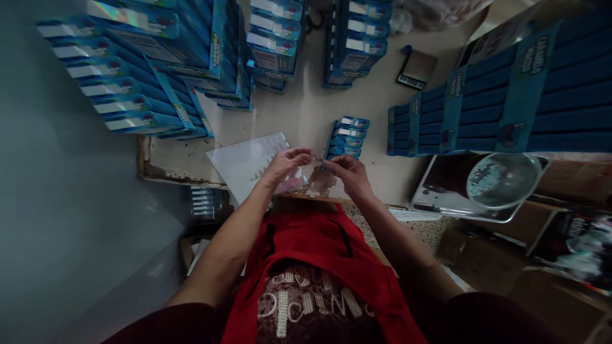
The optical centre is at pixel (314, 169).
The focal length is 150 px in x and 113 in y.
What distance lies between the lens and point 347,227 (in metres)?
0.582

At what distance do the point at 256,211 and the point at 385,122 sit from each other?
0.547 m

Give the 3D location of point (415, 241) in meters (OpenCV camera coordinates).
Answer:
(0.199, 0.187, 0.294)

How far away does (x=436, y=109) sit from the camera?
1.198 feet

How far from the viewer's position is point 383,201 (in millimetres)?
610

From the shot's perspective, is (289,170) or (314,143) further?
(314,143)

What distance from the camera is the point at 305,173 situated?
1.759 feet

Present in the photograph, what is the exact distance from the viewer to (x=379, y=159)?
55.7 cm

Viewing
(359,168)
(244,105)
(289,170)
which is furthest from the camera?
(244,105)

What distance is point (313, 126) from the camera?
19.49 inches

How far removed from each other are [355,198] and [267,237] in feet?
1.102

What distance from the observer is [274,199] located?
940 millimetres

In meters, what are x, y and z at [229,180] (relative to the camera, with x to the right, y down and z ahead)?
(-0.282, 0.045, 0.500)

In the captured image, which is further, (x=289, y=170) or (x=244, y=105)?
(x=244, y=105)

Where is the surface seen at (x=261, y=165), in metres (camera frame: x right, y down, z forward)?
(-0.175, -0.021, 0.497)

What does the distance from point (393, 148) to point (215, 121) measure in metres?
0.588

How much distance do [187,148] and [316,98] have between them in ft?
1.491

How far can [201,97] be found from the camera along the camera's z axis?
42.5cm

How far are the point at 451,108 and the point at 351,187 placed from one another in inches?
11.93

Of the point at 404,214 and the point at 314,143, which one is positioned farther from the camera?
the point at 404,214

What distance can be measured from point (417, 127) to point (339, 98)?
264mm

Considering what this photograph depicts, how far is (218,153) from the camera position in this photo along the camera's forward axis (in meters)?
0.482

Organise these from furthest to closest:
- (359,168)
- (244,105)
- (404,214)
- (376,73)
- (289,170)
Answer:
(404,214) > (376,73) > (244,105) > (289,170) > (359,168)
